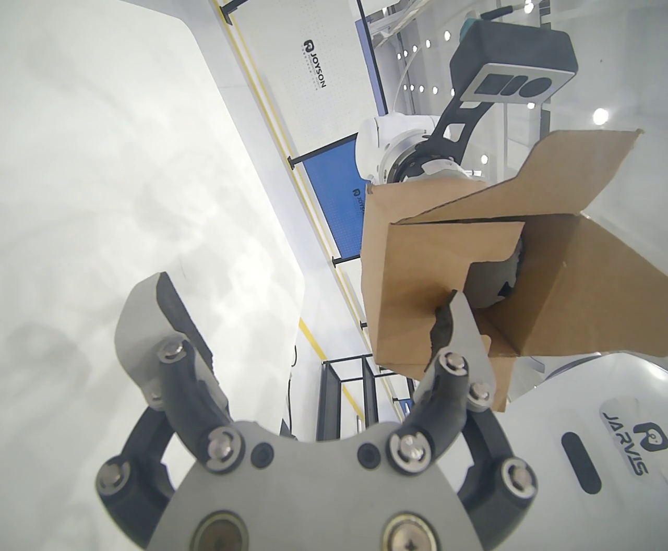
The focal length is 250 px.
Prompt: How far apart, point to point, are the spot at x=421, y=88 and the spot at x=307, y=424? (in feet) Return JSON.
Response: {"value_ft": 20.6}

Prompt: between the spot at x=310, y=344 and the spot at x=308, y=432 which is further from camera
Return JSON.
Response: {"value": "spot at x=310, y=344"}

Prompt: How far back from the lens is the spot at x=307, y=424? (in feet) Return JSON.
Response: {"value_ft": 5.7}

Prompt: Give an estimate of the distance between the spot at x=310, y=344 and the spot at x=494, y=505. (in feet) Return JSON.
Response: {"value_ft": 7.1}

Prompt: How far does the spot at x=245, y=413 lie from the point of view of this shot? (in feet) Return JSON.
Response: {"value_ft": 1.1}

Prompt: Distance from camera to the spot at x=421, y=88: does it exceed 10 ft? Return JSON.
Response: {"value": true}

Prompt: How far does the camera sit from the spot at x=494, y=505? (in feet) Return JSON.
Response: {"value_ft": 0.2}

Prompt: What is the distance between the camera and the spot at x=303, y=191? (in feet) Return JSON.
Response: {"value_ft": 10.0}

